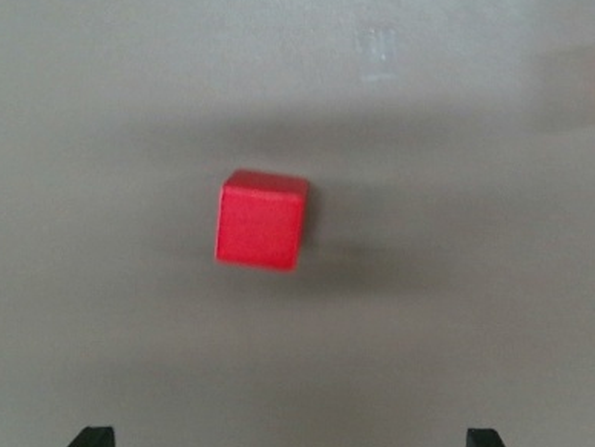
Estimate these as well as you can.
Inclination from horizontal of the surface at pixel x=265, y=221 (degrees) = 4
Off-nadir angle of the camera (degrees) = 18
